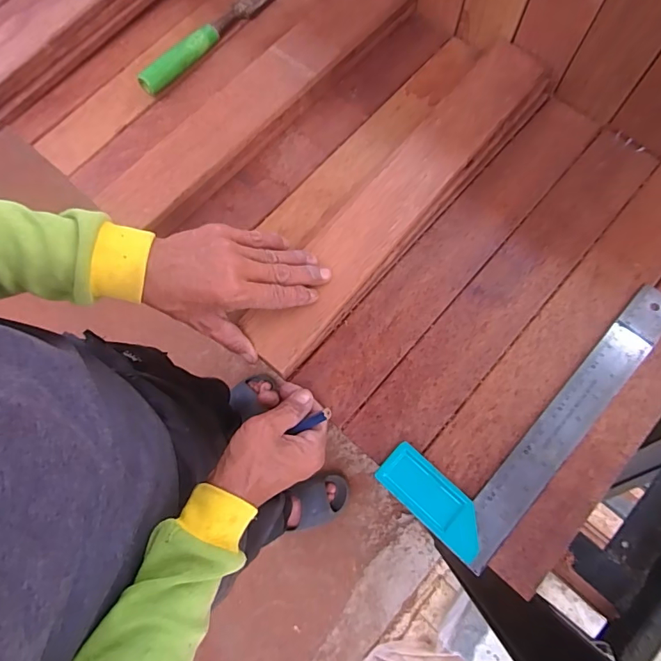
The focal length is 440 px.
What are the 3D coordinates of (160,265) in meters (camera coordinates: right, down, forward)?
(-0.130, -0.050, 0.343)

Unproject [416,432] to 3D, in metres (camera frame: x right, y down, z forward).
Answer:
(0.075, 0.089, 0.384)

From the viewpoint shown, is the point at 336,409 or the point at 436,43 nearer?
the point at 336,409

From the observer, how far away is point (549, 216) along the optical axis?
1.432 feet

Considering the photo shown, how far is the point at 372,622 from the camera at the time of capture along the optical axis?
3.427ft

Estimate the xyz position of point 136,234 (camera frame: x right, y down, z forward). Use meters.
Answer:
(-0.151, -0.075, 0.349)

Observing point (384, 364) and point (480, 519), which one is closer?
point (480, 519)

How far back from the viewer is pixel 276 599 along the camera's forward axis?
111.1 cm

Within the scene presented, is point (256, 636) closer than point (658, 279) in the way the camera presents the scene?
No

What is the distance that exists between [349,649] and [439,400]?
0.955 meters

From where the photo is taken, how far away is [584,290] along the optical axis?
41.1 centimetres

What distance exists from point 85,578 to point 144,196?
324 mm

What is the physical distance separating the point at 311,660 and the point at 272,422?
3.289 feet

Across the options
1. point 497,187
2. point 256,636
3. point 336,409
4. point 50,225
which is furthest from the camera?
point 256,636

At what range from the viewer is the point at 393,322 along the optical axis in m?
0.418

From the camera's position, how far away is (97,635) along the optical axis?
0.926 ft

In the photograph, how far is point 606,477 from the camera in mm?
361

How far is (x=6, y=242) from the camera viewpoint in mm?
309

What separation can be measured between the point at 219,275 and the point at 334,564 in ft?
3.277

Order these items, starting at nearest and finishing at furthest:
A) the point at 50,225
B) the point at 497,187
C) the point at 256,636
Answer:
1. the point at 50,225
2. the point at 497,187
3. the point at 256,636

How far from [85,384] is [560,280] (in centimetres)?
41.3

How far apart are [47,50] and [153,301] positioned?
368mm

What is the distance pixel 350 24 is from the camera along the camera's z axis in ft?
1.572
